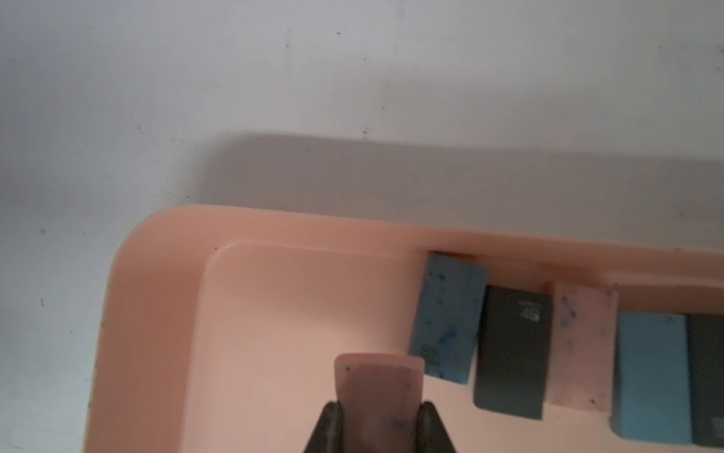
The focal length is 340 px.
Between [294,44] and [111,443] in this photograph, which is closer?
[111,443]

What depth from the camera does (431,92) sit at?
0.16m

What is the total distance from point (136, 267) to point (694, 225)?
224 mm

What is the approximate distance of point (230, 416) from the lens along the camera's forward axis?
0.497ft

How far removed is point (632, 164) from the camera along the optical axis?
0.466 feet

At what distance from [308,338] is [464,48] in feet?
0.47

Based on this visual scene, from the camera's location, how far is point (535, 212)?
14.5cm

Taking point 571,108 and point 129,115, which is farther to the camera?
point 129,115

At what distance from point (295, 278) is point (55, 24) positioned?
0.588 feet

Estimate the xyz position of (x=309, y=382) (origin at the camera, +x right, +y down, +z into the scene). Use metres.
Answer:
(-0.022, 0.063, 0.148)

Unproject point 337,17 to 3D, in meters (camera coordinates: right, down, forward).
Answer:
(-0.012, -0.095, 0.166)

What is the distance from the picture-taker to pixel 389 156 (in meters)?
0.15

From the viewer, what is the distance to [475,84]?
0.506 feet

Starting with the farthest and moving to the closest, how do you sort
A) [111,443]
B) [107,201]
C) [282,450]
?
[107,201], [282,450], [111,443]

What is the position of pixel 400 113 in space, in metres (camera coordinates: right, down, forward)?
(0.019, -0.049, 0.157)

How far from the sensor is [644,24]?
148mm

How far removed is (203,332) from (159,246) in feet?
0.15

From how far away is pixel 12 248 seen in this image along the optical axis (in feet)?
0.57

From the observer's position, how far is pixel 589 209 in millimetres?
142

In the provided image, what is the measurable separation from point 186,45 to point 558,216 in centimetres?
19.4

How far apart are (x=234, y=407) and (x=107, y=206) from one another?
0.358 ft

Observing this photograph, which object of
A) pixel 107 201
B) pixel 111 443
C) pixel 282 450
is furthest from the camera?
pixel 107 201

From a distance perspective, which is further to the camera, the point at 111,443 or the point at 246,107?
the point at 246,107
